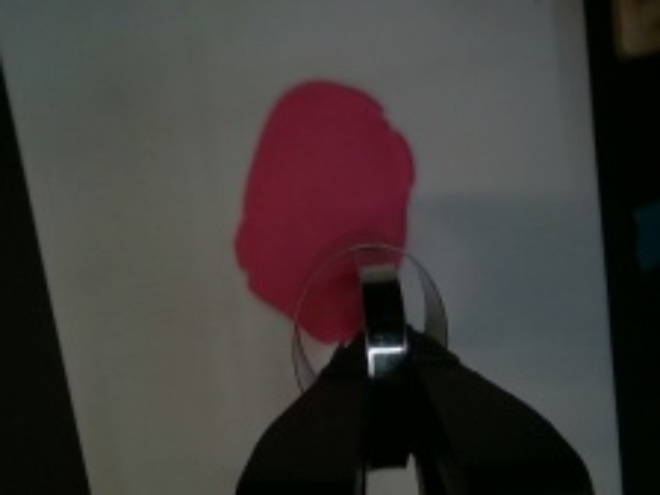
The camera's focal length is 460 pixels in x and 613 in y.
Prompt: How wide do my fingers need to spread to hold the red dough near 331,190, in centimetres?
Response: Somewhere near 7.9 centimetres.

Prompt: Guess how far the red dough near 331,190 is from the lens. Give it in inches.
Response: 8.8 inches.

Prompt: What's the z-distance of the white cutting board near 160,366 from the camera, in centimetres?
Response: It's about 22.4 centimetres away.

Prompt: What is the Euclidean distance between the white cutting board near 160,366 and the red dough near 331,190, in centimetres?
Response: Estimated: 10.5 centimetres.

